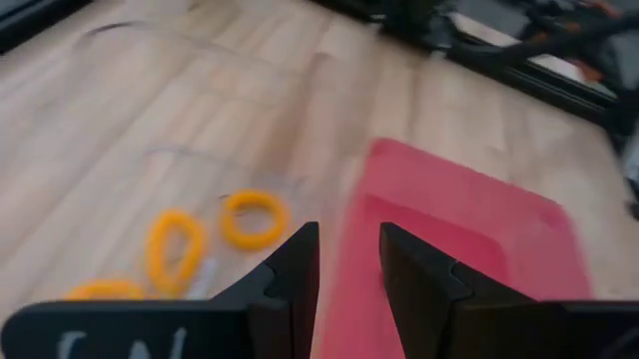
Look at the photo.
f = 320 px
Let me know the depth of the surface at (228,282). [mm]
about 237 millimetres

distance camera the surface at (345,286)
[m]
about 0.262 metres

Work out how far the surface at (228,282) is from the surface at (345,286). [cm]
about 9.2 centimetres

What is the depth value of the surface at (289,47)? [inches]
about 16.4 inches

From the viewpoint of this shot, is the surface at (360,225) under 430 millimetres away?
yes

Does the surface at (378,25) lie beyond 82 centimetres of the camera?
no

